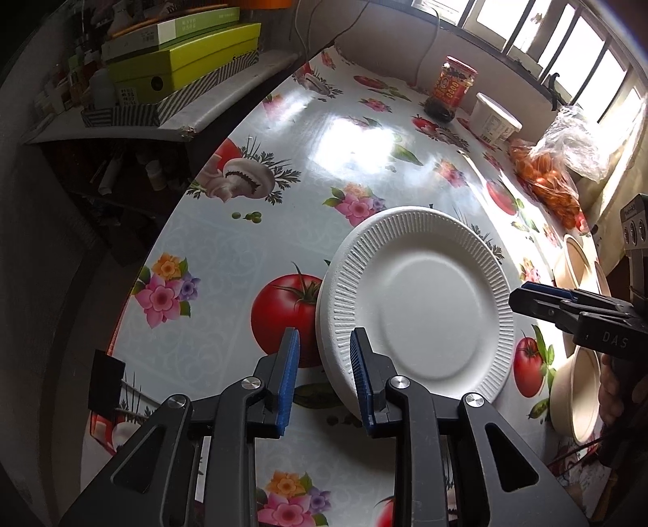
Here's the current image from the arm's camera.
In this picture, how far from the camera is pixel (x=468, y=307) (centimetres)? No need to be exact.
18 centimetres.
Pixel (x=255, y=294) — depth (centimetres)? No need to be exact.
17 centimetres.
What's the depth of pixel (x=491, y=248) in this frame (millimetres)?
242 millimetres.
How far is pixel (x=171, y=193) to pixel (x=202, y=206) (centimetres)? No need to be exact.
45 centimetres.
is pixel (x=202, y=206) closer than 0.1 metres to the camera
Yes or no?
No.
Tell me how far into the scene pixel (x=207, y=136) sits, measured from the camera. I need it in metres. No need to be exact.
0.31 metres.
